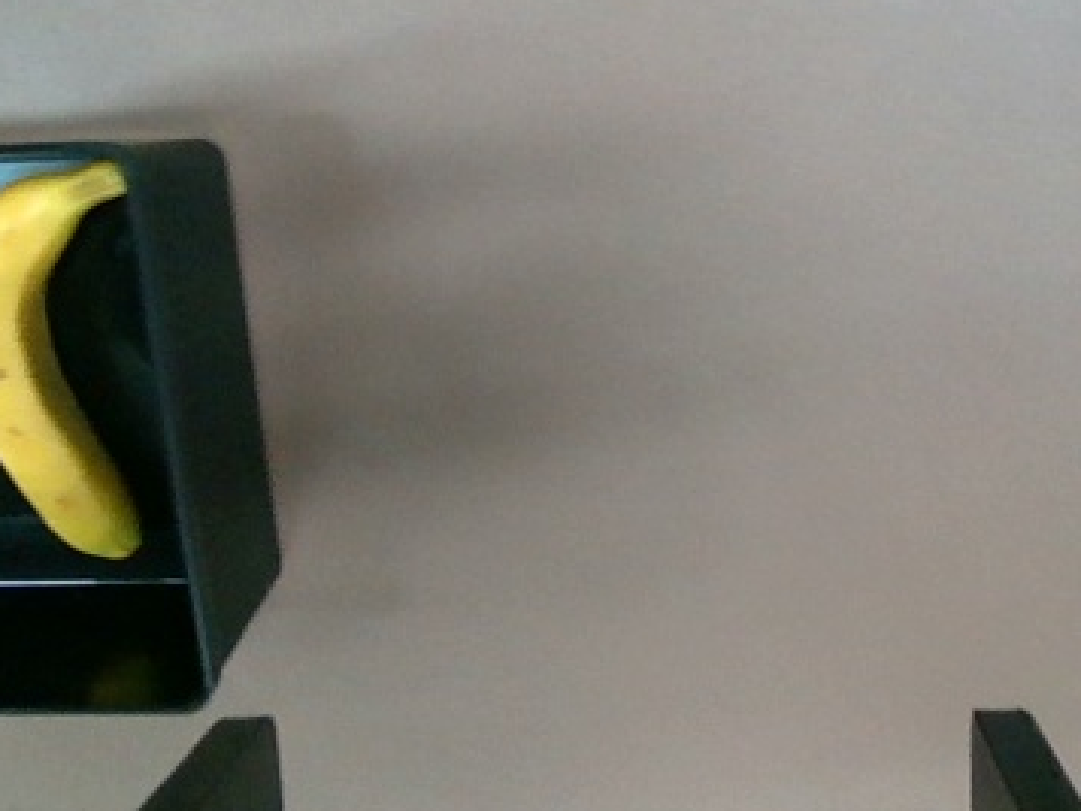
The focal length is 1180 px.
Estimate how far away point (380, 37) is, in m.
0.531
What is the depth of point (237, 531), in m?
0.523
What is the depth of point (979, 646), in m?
0.583
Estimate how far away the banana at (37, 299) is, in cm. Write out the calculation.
Actual span ≈ 16.1 cm
Edge pixels: (32, 176), (47, 524)
Span in pixels = sqrt((47 - 32)^2 + (524 - 176)^2) = 348 px
Depth = focal length * actual span / span in pixels = 1180 * 16.1 / 348 = 54.6 cm
